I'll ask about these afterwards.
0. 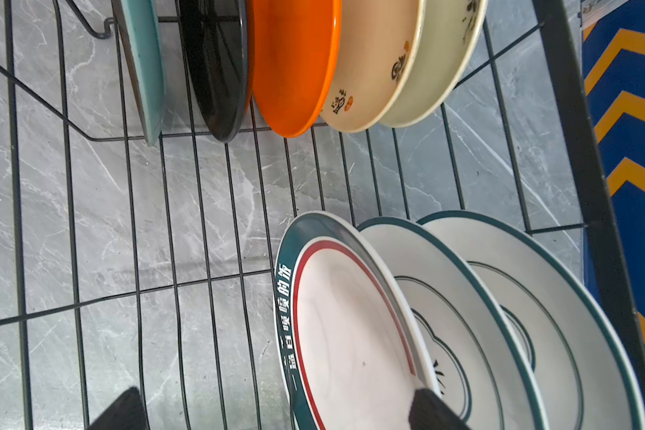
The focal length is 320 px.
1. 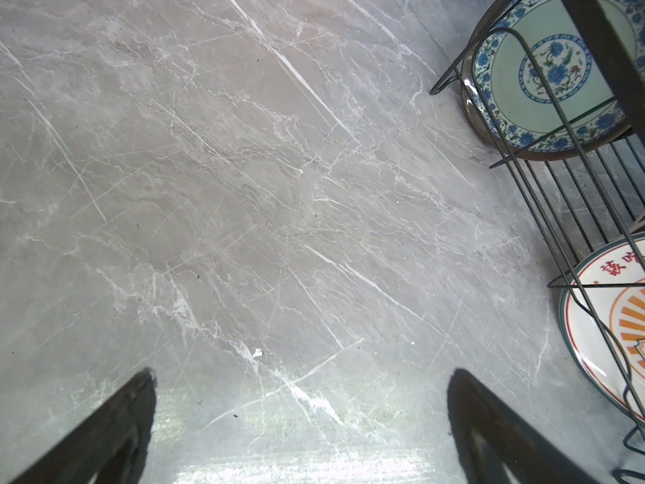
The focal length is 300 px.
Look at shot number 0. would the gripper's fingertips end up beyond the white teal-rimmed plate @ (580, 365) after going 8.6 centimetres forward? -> yes
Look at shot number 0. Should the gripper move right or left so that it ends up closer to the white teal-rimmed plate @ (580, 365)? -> right
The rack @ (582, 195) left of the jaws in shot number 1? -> no
